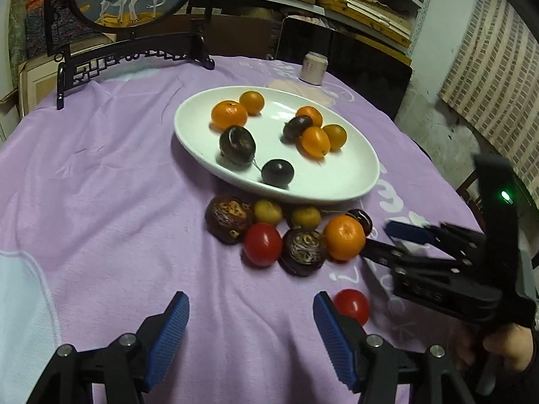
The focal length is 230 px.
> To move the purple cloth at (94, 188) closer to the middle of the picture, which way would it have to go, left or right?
right
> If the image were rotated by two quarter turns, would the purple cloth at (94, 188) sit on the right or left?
right
